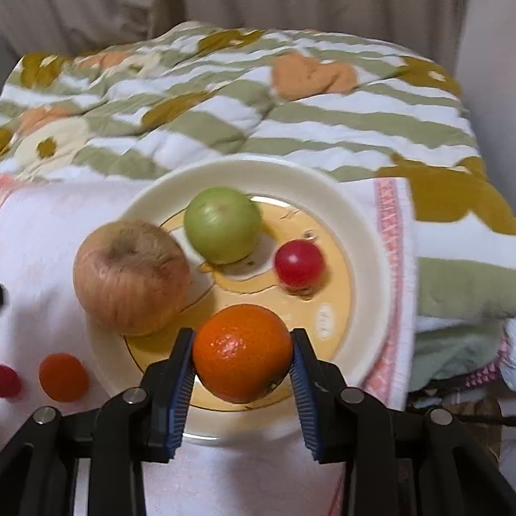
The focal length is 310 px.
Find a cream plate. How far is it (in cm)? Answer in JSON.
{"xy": [358, 222], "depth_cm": 18.6}
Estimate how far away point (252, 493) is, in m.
0.14
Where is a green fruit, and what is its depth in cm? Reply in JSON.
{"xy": [224, 224], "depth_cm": 17.9}
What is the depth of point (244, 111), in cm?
57.5
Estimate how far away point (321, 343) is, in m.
0.17
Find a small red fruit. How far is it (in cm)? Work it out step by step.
Location: (299, 262)
Endpoints: (277, 278), (323, 255)
Size in the image = √((323 - 277)² + (278 - 255)²) = 51 px
True size ≈ 3.1 cm
Depth = focal length × true size / size in the image = 310 × 3.1 / 51 = 18.8 cm
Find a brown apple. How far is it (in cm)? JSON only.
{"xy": [130, 277], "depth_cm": 14.7}
